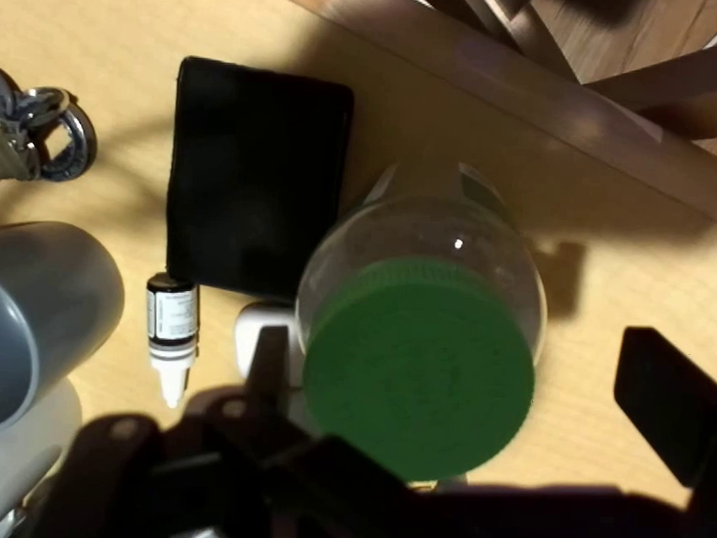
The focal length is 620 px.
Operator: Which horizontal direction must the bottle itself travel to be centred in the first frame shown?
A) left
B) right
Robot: B
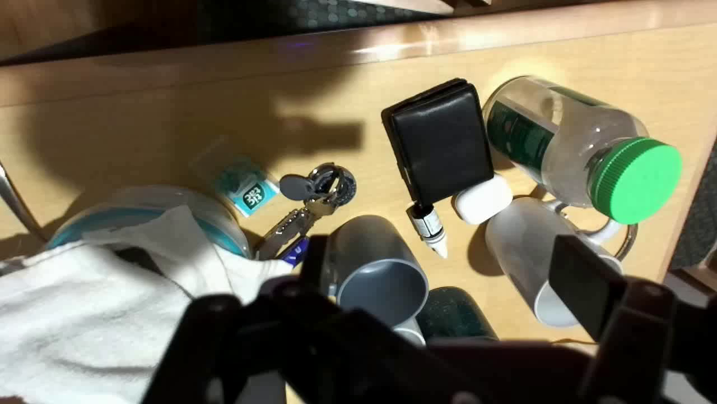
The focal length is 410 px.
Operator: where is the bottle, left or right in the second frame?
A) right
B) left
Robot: A
